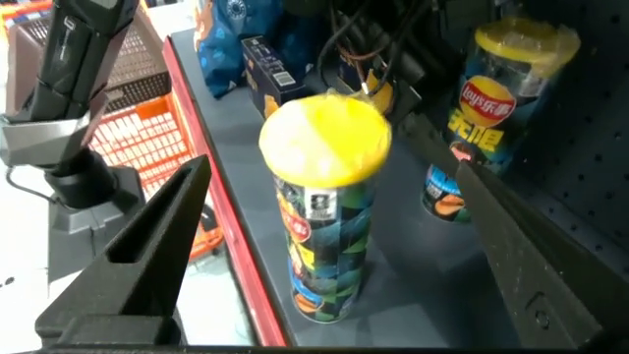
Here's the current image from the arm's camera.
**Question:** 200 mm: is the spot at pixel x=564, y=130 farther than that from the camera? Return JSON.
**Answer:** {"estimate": true}

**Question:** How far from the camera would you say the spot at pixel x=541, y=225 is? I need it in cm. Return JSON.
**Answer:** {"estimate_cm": 8.5}

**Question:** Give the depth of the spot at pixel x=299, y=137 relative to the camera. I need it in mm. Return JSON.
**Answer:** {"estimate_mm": 172}

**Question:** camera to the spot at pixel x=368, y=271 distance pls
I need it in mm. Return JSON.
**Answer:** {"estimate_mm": 342}

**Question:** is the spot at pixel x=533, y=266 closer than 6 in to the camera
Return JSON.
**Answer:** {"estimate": true}

